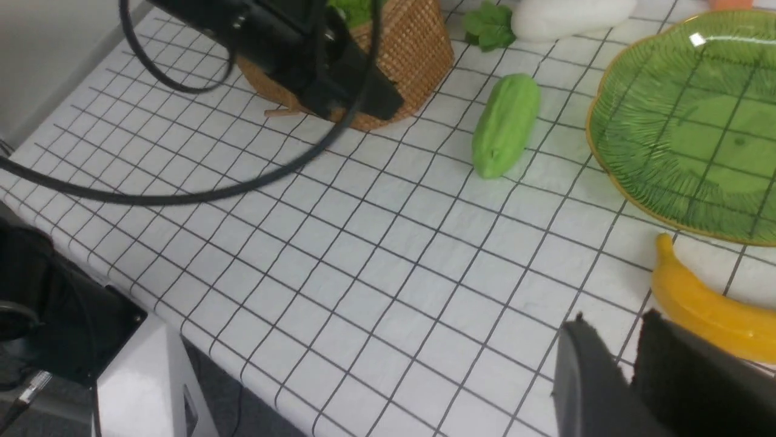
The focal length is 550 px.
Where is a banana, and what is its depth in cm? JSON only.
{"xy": [731, 323], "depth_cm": 37.8}
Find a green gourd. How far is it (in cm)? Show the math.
Pixel: (505, 125)
Edges: (481, 116), (529, 137)
Apparent span = sqrt((529 - 481)^2 + (137 - 116)^2) = 52 px
True span: about 5.0 cm
Distance from the camera = focal length * true span / apparent span = 550 * 5.0 / 52 = 52.9 cm
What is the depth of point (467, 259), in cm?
50.3
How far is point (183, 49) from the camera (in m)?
0.836
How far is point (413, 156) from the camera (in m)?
0.585
